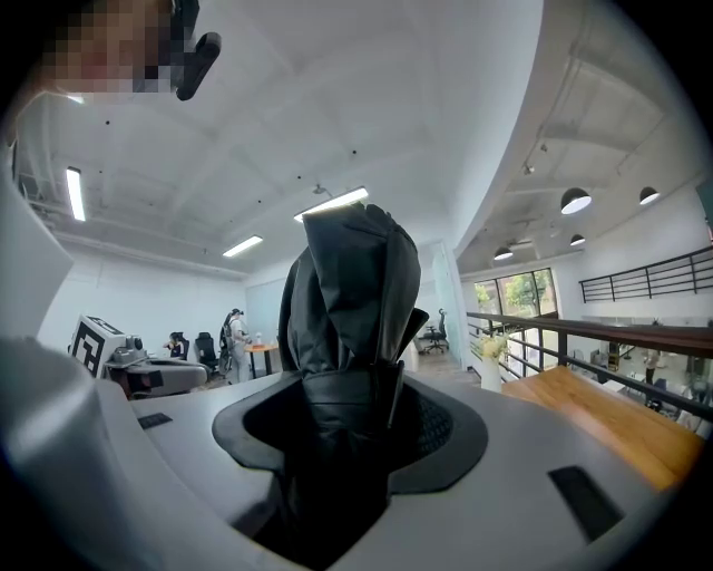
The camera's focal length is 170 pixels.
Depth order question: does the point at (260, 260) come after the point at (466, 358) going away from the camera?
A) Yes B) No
A

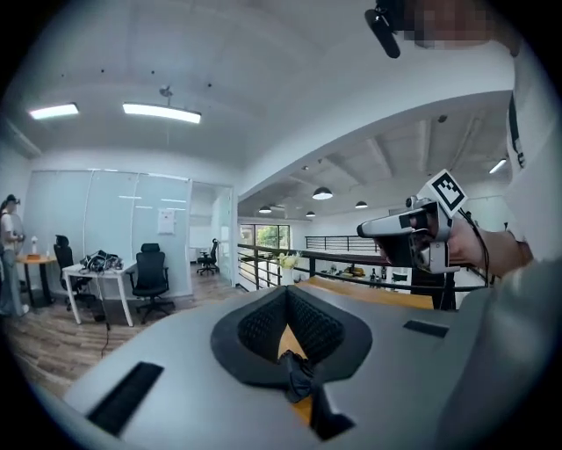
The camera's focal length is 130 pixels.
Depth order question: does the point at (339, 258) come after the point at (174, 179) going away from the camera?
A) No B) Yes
A

